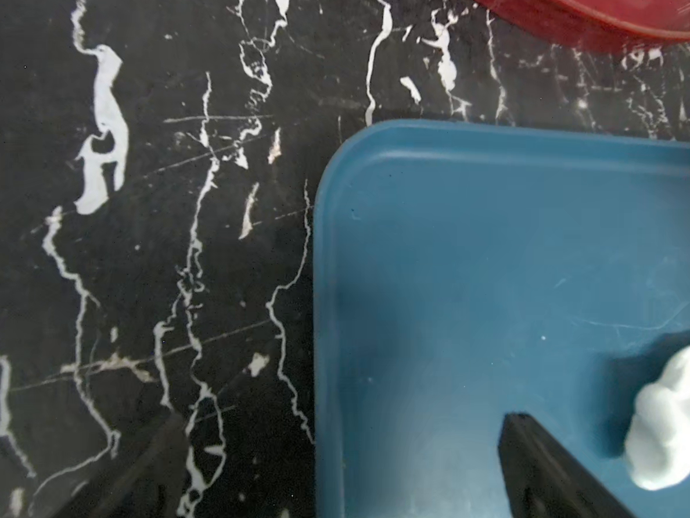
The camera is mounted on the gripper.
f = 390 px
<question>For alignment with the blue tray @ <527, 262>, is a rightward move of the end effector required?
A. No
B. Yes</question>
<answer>B</answer>
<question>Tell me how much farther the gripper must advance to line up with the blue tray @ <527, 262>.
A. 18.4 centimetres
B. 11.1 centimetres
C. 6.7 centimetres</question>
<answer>C</answer>
